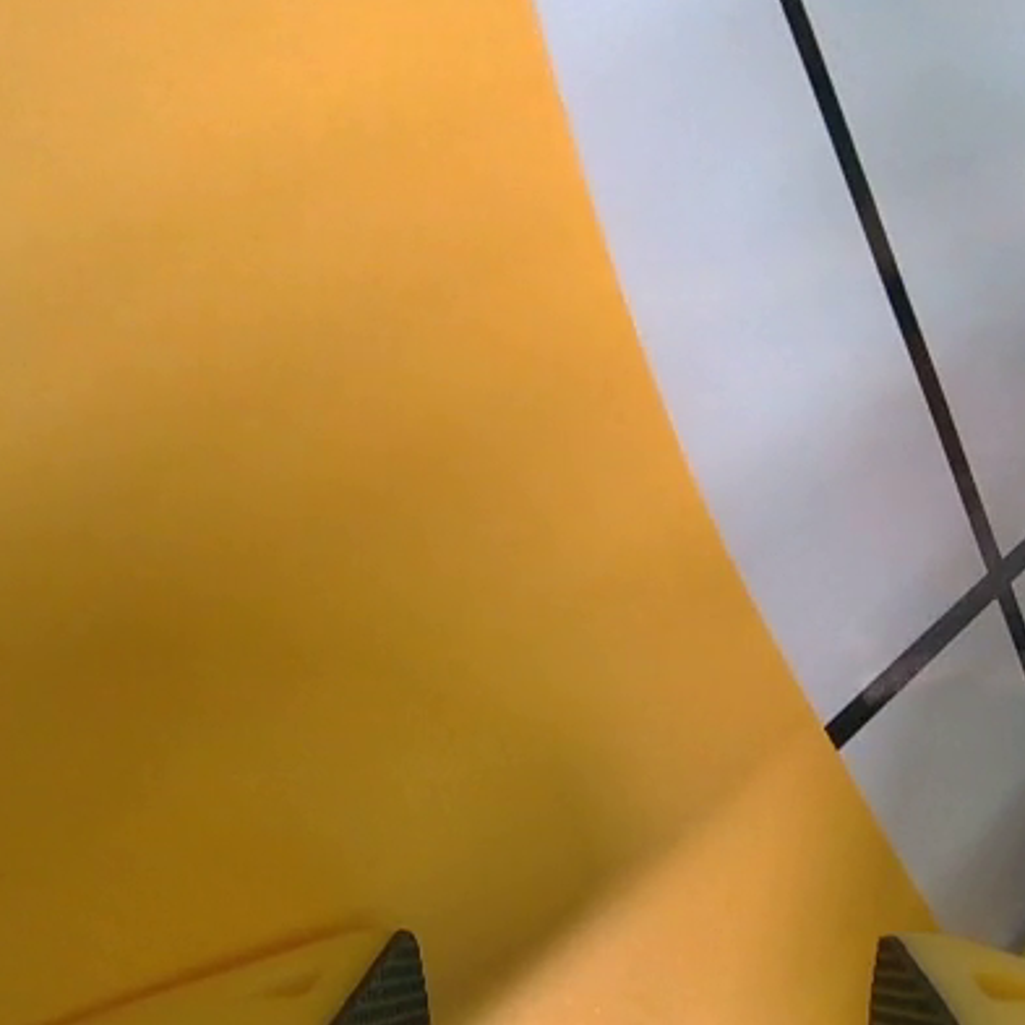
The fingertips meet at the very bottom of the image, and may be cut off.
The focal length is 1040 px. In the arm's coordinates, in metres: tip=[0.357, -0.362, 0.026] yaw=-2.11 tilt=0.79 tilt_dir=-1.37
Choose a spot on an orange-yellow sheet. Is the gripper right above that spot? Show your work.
Orange-yellow sheet: pixel (267, 577)
Going straight down, the gripper lands at: (554, 940)
Offset right in the picture ≈ -0.030 m
Offset up in the picture ≈ 0.036 m
Picture right, in the arm's axes = (cos(yaw), sin(yaw)) = (cos(-2.11), sin(-2.11)) = (-0.513, -0.858)
Picture up, in the arm's axes = (-sin(yaw), cos(yaw)) = (0.858, -0.513)
Move = offset right × picture right + offset up × picture up = -0.030 × (-0.513, -0.858) + 0.036 × (0.858, -0.513) = (0.046, 0.007) m
Target = tip + move = (0.357, -0.362) + (0.046, 0.007) = (0.403, -0.355) m
Length of the move = √(0.046² + 0.007²) = 0.047 m
Lined up (within 0.02 m)? 0.047 ≥ 0.02, so no
